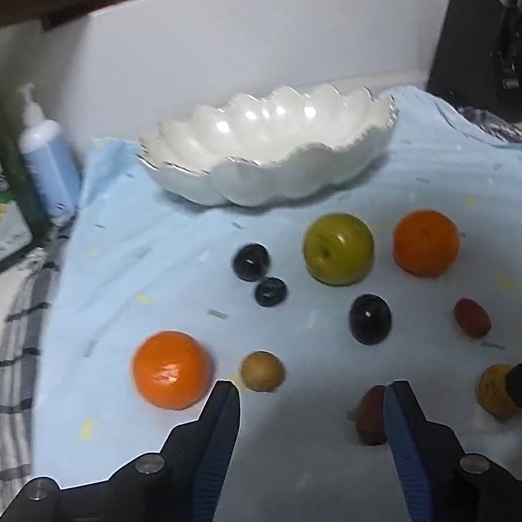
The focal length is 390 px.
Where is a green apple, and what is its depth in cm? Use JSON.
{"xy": [338, 247], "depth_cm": 24.7}
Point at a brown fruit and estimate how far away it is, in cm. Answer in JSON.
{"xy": [472, 319], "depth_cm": 21.9}
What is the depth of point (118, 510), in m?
0.060
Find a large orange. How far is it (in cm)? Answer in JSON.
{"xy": [173, 370], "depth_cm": 18.9}
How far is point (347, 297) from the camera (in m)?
0.257
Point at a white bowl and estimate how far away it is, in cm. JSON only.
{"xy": [278, 167], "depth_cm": 29.8}
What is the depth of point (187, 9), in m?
0.395
